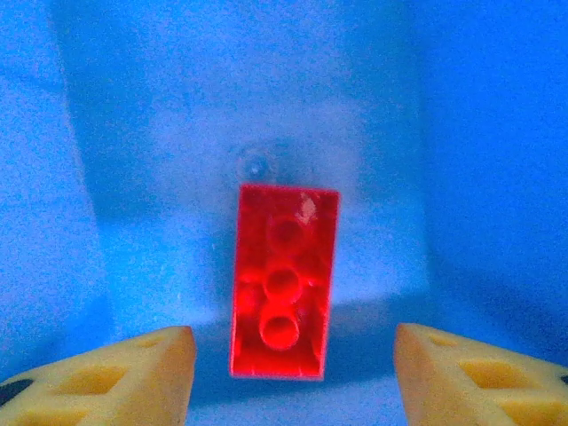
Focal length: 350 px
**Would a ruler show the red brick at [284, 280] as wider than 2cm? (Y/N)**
Y

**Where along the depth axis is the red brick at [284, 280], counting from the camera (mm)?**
approximately 119mm

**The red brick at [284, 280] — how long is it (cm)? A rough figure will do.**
approximately 6cm

